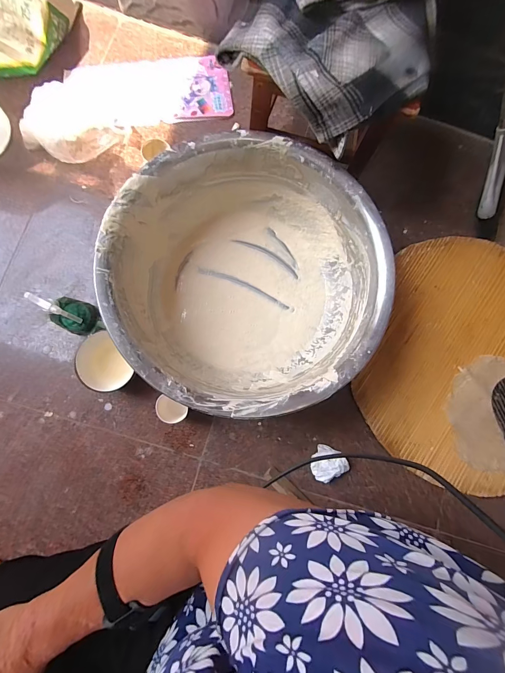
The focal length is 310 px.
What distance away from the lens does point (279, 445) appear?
2.574ft

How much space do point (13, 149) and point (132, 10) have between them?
54.7 cm

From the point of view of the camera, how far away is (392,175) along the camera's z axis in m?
0.85

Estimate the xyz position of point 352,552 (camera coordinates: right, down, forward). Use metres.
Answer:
(0.056, 0.120, 0.171)

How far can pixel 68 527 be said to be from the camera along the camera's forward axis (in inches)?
28.51

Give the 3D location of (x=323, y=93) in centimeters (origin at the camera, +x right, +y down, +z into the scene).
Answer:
(13.4, -45.7, 58.1)

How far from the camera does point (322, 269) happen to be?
851 mm

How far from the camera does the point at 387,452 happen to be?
0.79 m

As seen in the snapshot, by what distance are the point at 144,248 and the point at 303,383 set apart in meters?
0.50

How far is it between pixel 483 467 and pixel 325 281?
0.63m

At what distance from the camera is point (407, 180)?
0.87 meters

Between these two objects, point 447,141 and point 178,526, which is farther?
point 447,141

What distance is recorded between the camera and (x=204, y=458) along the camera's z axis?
2.543 ft

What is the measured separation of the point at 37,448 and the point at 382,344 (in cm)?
90.9

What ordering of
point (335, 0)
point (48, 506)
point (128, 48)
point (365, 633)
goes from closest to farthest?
point (365, 633) → point (335, 0) → point (48, 506) → point (128, 48)

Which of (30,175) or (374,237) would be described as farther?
(30,175)

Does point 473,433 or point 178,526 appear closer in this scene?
point 178,526

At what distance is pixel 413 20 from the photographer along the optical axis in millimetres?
626

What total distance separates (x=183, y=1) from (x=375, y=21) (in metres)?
0.58

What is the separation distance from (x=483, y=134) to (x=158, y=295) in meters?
1.06

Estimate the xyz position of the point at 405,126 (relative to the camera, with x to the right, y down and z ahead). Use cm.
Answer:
(40.1, -55.1, 81.0)

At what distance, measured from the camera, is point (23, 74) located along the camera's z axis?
0.84 m

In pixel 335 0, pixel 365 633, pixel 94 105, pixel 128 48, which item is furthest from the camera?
pixel 128 48
